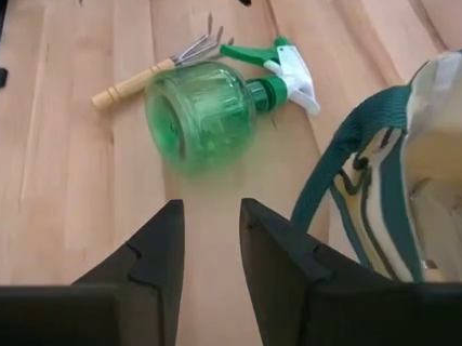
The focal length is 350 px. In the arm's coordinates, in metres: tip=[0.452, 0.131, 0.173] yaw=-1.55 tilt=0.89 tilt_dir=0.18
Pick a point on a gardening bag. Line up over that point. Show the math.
Gardening bag: pixel (419, 174)
Spot straight below the gripper: (240, 295)
Error right in the picture ≈ 0.138 m
Error up in the picture ≈ 0.076 m
Picture right, in the arm's axes = (cos(yaw), sin(yaw)) = (cos(-1.55), sin(-1.55)) = (0.021, -1.000)
Picture up, in the arm's axes = (-sin(yaw), cos(yaw)) = (1.000, 0.021)
Move = error right × picture right + error up × picture up = 0.138 × (0.021, -1.000) + 0.076 × (1.000, 0.021) = (0.079, -0.136) m
Goal = tip + move = (0.452, 0.131) + (0.079, -0.136) = (0.531, -0.005) m
Distance to move = √(0.079² + (-0.136)²) = 0.157 m
Lined up to begin with (within 0.02 m)? 0.157 ≥ 0.02, so no
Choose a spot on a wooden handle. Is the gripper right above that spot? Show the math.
Wooden handle: pixel (133, 84)
Spot straight below the gripper: (240, 295)
Error right in the picture ≈ -0.090 m
Error up in the picture ≈ 0.197 m
Picture right, in the arm's axes = (cos(yaw), sin(yaw)) = (cos(-1.55), sin(-1.55)) = (0.021, -1.000)
Picture up, in the arm's axes = (-sin(yaw), cos(yaw)) = (1.000, 0.021)
Move = error right × picture right + error up × picture up = -0.090 × (0.021, -1.000) + 0.197 × (1.000, 0.021) = (0.195, 0.094) m
Goal = tip + move = (0.452, 0.131) + (0.195, 0.094) = (0.647, 0.225) m
Distance to move = √(0.195² + 0.094²) = 0.216 m
Lined up (within 0.02 m)? 0.216 ≥ 0.02, so no
